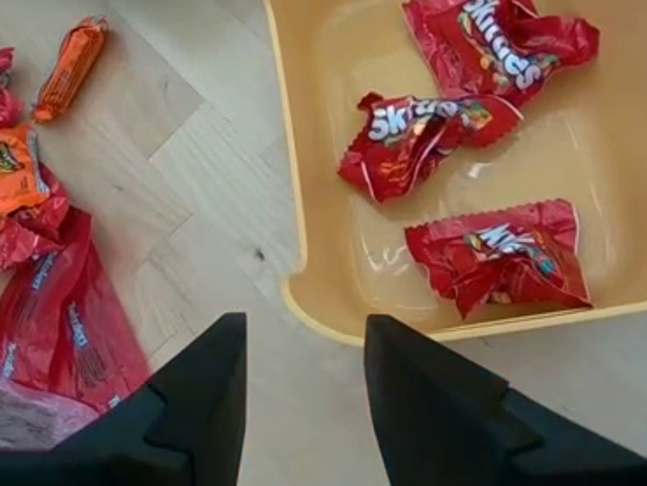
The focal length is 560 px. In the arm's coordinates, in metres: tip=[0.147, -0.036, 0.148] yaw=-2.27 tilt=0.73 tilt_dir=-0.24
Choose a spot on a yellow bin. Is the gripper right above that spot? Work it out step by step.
Yellow bin: at (628, 148)
Where the gripper would land: (410, 367)
Offset right in the picture ~ 0.093 m
Offset up in the picture ~ 0.082 m
Picture right, in the arm's axes = (cos(yaw), sin(yaw)) = (cos(-2.27), sin(-2.27)) = (-0.644, -0.765)
Picture up, in the arm's axes = (-sin(yaw), cos(yaw)) = (0.765, -0.644)
Move = offset right * picture right + offset up * picture up = 0.093 * (-0.644, -0.765) + 0.082 * (0.765, -0.644) = (0.003, -0.124) m
Goal = tip + move = (0.147, -0.036) + (0.003, -0.124) = (0.150, -0.160) m
Length of the move = sqrt(0.003**2 + (-0.124)**2) = 0.124 m
Lined up (within 0.02 m)? 0.124 >= 0.02, so no
